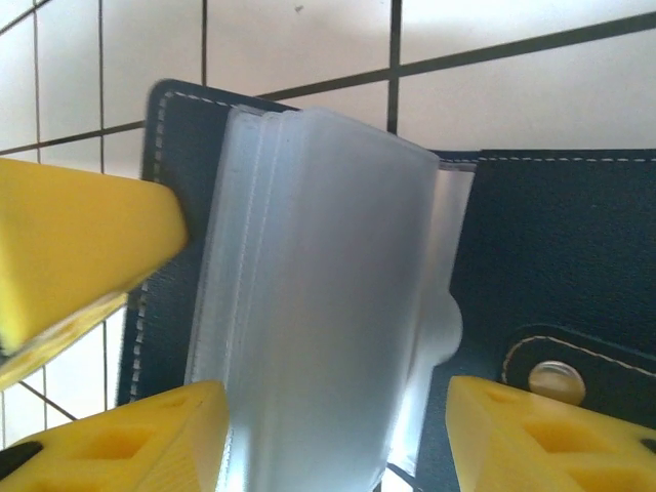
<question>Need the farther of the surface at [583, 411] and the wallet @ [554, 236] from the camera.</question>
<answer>My answer is the wallet @ [554, 236].</answer>
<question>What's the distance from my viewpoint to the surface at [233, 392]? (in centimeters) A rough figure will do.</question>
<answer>About 9 centimeters from the camera.</answer>
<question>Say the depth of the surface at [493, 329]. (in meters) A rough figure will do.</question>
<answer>Depth: 0.11 meters.</answer>
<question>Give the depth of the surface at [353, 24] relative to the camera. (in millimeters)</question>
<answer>142 millimeters, roughly.</answer>
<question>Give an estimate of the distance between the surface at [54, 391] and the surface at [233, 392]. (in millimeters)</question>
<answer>Looks like 302 millimeters.</answer>
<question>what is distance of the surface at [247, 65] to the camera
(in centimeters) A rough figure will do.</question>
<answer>Its depth is about 17 centimeters.</answer>
